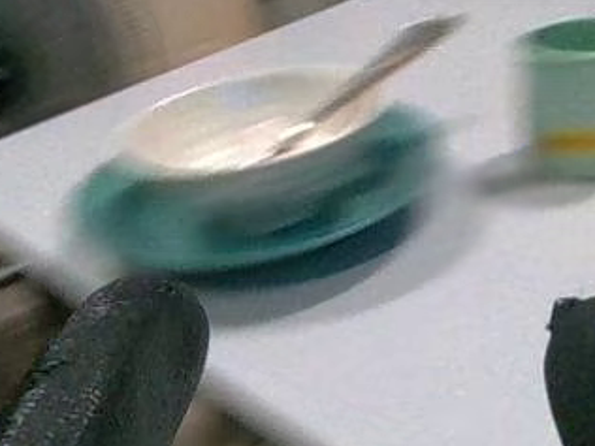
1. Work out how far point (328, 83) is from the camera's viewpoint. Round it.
around 47 cm
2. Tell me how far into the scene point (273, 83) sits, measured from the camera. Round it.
around 48 cm
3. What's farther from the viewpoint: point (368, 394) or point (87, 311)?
point (368, 394)
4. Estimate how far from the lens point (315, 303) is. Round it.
around 38 cm
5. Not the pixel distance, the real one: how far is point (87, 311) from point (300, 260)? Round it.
around 33 cm
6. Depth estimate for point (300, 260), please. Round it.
around 41 cm
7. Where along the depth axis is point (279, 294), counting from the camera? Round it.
around 39 cm
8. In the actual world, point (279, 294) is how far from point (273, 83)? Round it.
around 16 cm
